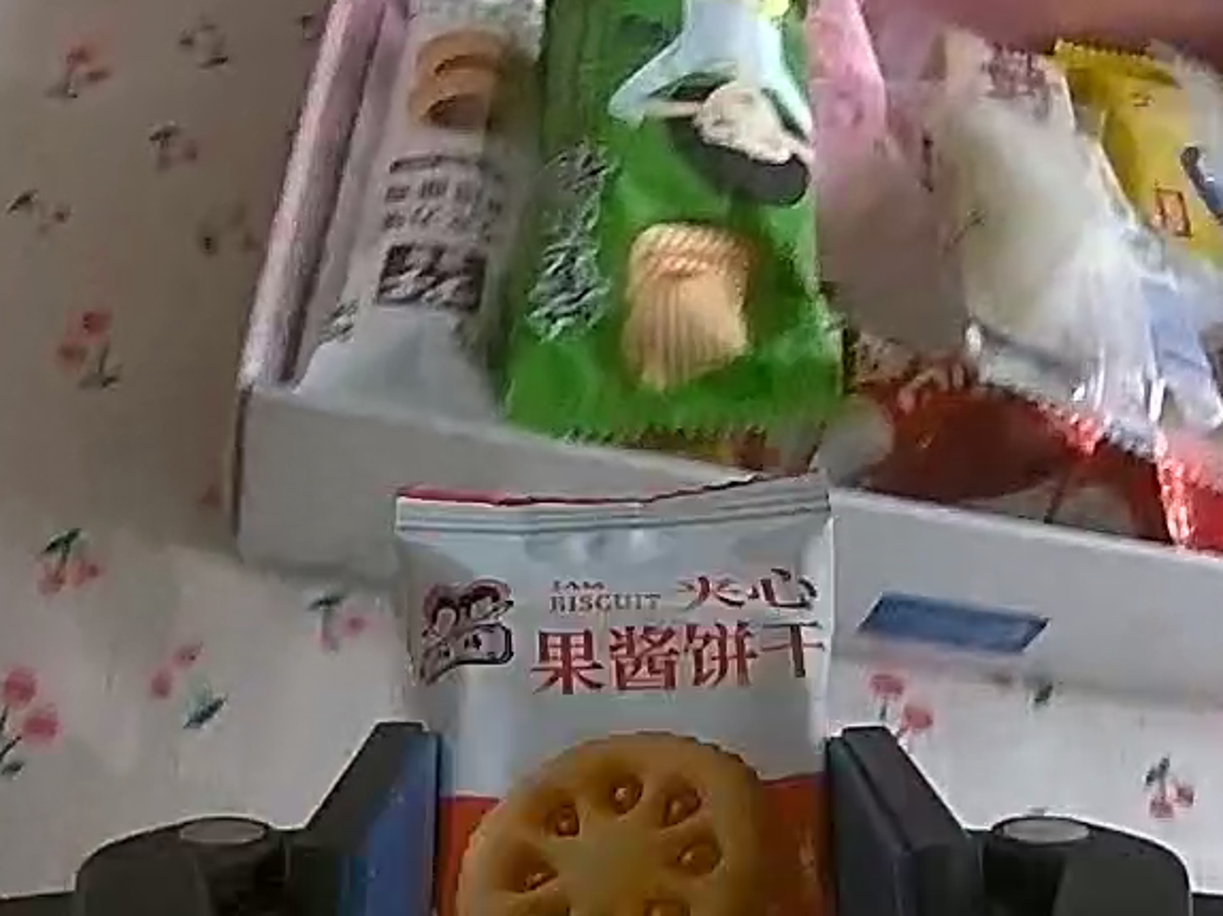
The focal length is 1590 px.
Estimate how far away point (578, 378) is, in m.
0.257
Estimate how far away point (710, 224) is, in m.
0.266
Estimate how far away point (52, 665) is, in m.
0.246
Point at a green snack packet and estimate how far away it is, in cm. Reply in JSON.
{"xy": [672, 307], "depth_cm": 25.8}
